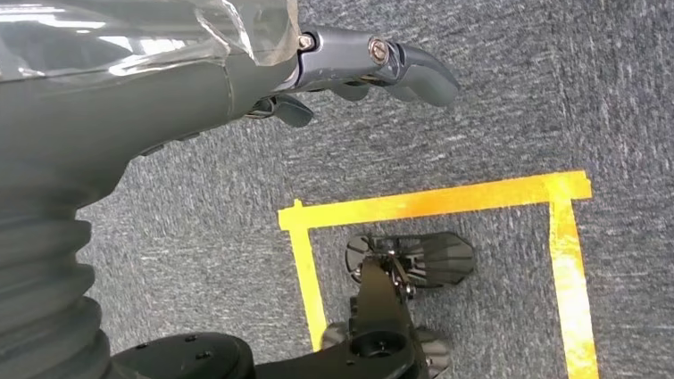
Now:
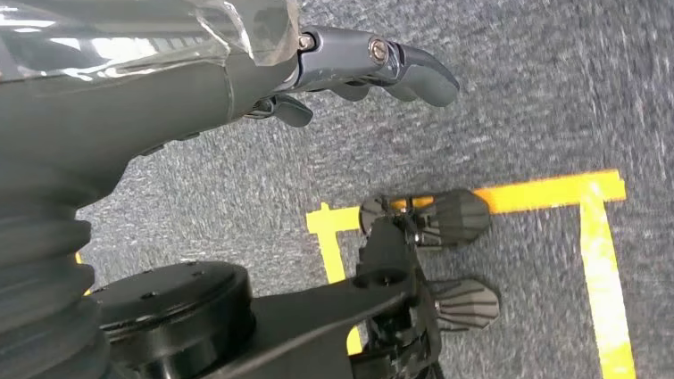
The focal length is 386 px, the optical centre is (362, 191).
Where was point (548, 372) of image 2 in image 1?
[516, 368]
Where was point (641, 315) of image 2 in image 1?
[604, 309]
